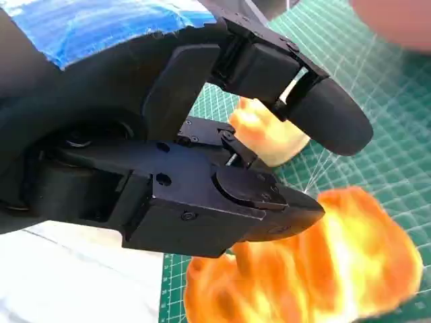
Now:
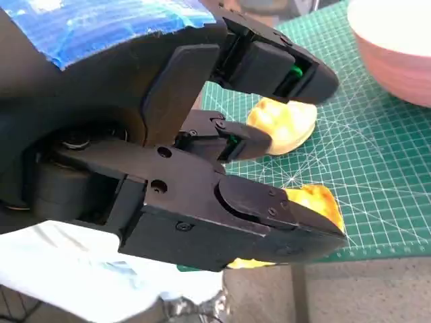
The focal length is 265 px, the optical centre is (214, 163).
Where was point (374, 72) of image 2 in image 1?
[382, 23]
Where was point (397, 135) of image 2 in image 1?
out of view
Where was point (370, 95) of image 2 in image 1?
[381, 66]
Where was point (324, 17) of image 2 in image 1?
[299, 12]
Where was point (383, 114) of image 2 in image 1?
[408, 82]
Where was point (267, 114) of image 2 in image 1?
[251, 113]
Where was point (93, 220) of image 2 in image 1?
on the gripper
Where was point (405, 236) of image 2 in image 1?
out of view
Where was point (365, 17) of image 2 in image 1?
out of view
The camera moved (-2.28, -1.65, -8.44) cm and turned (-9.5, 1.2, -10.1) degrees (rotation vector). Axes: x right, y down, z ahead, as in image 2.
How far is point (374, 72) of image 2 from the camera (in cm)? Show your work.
Same point in image 1: (382, 23)
Lens distortion: small
Without the rotation = (382, 23) rotated by (9.5, -1.2, 10.1) degrees = (418, -1)
Disparity in y = -1 - 72 = -73 px
Pixels from centre = -1 - 163 = -164 px
Depth = (focal length * move down - pixels from centre * move ahead) / disparity = (265 * (-1.65) - (-164) * (-8.44)) / (-73) = (-437.25 - 1384.16) / (-73) = -1821.41 / (-73) = 25.0 cm
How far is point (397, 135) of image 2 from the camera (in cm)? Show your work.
Same point in image 1: out of view, so can't triangulate
Estimated depth: about 25.9 cm
